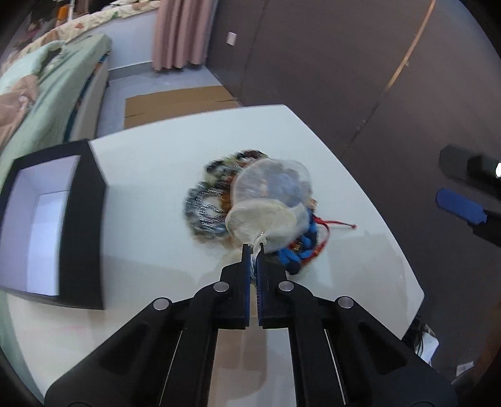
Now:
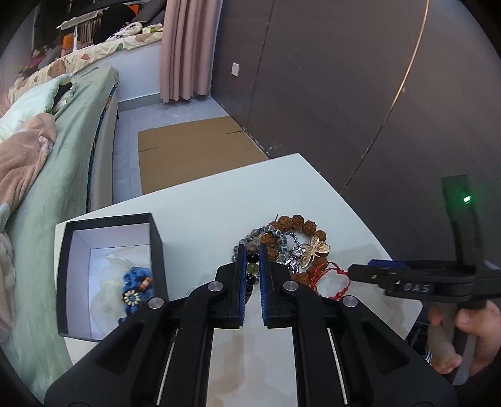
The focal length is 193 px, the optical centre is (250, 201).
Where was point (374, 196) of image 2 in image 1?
[368, 172]
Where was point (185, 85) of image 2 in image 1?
[179, 54]
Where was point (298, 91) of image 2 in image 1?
[294, 60]
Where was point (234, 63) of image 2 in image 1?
[230, 33]
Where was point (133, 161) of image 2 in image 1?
[118, 126]
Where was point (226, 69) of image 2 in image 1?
[223, 39]
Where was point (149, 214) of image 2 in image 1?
[90, 140]
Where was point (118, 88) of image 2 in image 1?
[110, 56]
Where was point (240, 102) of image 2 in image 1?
[234, 71]
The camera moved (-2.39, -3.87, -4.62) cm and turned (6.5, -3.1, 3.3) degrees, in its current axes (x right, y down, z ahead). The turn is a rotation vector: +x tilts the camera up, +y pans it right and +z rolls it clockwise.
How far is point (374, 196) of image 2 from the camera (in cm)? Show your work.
In image 1: (368, 172)
Lens distortion: too large to triangulate
Depth ≈ 56.6 cm
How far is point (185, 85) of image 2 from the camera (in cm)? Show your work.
In image 1: (179, 54)
Lens distortion: too large to triangulate
Depth ≈ 125.4 cm
